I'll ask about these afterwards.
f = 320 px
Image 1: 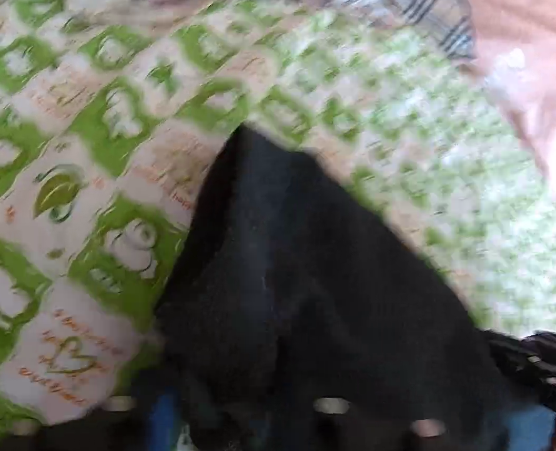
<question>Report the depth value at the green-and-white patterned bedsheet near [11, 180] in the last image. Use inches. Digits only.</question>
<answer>4.1</answer>
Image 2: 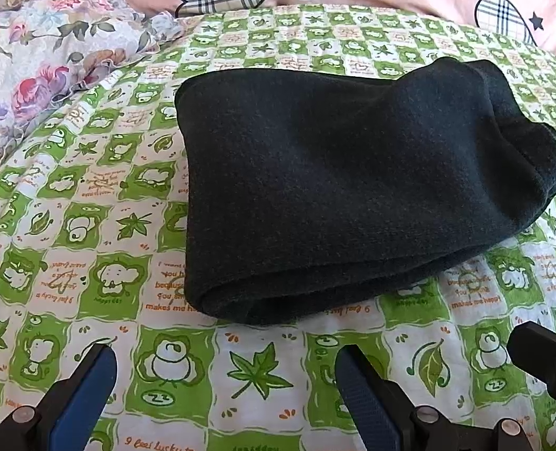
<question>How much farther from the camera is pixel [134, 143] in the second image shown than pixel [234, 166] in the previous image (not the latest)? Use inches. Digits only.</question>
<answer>4.5</answer>
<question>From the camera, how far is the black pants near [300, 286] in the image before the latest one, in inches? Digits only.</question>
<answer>6.0</answer>
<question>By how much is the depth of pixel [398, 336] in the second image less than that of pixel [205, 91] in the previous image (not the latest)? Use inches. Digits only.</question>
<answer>1.6</answer>
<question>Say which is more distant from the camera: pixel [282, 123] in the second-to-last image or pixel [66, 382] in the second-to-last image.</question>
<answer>pixel [282, 123] in the second-to-last image</answer>
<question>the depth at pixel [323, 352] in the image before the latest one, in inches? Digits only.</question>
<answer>5.6</answer>
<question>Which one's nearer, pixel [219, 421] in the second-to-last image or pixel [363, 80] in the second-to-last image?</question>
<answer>pixel [219, 421] in the second-to-last image</answer>
